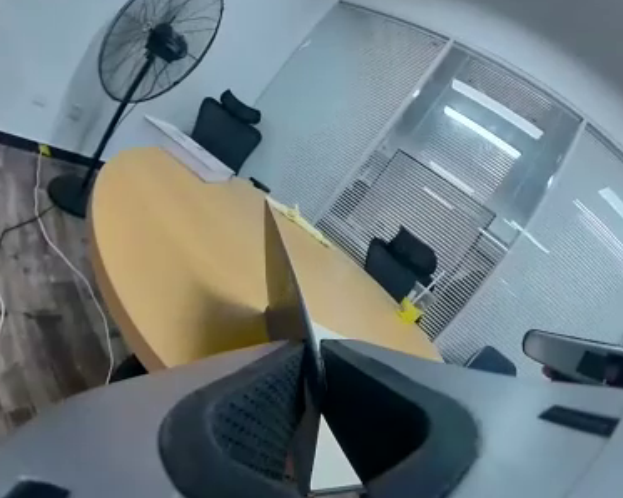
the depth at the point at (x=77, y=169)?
1.27 meters
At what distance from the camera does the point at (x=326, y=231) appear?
1.68 meters
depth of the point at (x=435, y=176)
1.43 meters
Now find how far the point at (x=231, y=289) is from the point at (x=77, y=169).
1.84 meters
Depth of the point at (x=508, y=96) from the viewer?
1.22 meters
